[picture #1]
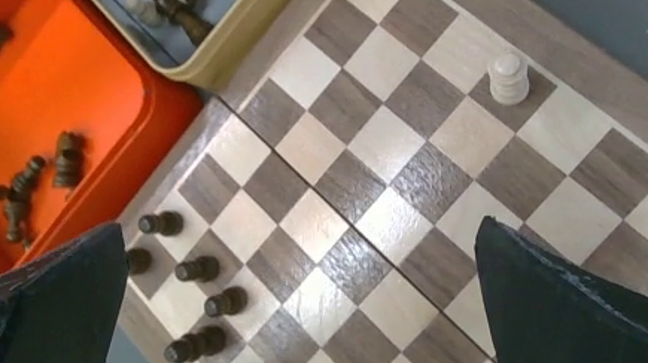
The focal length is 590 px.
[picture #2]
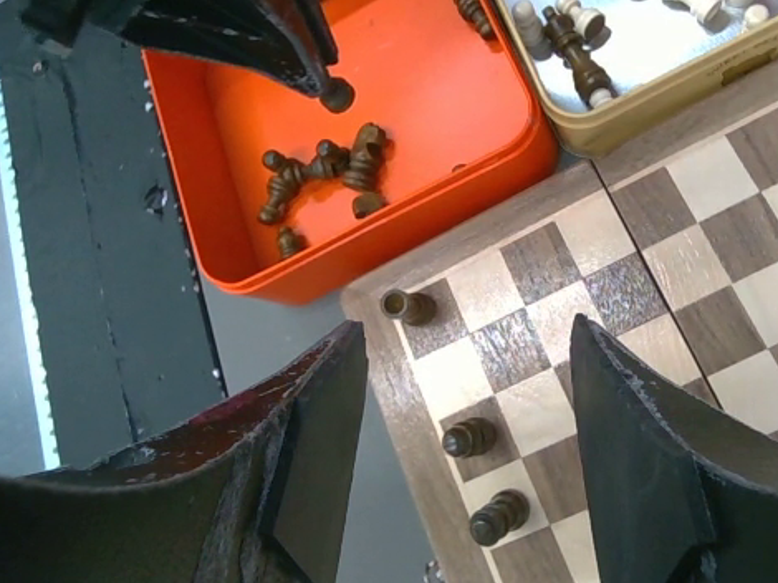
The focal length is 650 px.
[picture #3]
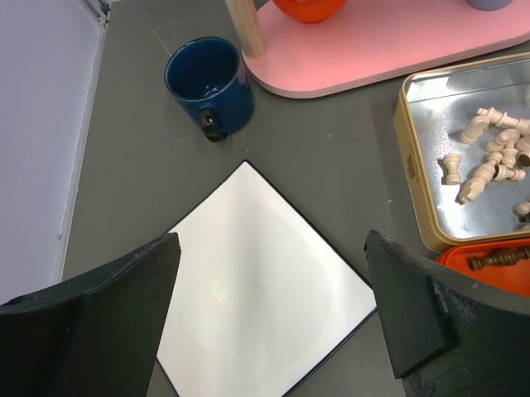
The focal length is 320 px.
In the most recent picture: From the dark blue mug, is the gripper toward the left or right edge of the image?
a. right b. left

a. right

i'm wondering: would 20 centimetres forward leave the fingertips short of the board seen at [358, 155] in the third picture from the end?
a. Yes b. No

b. No

